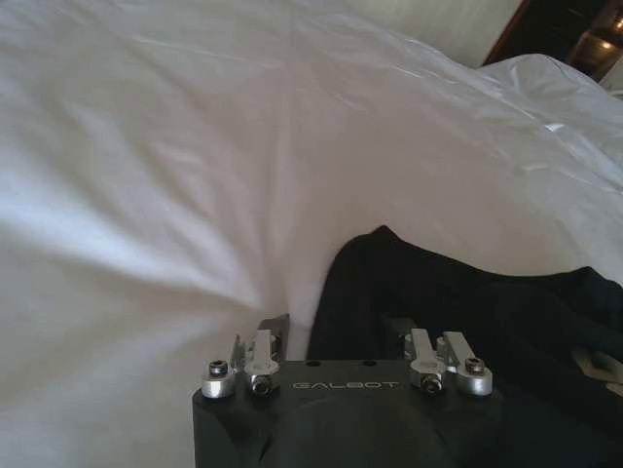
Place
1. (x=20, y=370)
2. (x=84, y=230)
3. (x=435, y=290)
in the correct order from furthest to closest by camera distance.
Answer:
1. (x=435, y=290)
2. (x=84, y=230)
3. (x=20, y=370)

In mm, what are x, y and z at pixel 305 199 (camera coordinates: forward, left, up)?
(283, 6, 29)

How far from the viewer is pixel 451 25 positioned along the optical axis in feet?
9.65

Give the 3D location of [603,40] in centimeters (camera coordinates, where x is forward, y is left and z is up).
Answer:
(182.4, -138.4, 94.9)

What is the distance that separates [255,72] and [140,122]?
0.19m

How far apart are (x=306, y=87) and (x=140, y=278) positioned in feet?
1.11

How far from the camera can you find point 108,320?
16.7 cm

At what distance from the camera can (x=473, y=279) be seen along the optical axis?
9.96 inches

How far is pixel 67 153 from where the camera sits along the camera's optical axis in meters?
0.23

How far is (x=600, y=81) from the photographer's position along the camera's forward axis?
6.824ft

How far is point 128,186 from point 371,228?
0.17m

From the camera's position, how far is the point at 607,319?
27.9 cm

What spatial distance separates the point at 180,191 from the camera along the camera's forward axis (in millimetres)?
236

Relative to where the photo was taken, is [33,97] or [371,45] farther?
[371,45]

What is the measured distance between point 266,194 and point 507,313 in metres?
0.17

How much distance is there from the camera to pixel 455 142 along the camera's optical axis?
0.53m

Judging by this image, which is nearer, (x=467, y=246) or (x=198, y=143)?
(x=198, y=143)

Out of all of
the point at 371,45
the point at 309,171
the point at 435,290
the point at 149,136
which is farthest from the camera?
the point at 371,45

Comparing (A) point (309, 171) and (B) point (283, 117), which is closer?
(A) point (309, 171)

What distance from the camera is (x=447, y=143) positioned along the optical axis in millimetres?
514

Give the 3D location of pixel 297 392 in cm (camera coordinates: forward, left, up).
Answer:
(12.1, 0.5, -4.8)

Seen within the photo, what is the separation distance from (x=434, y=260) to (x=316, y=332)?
0.361 feet

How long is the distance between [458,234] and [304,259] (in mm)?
172
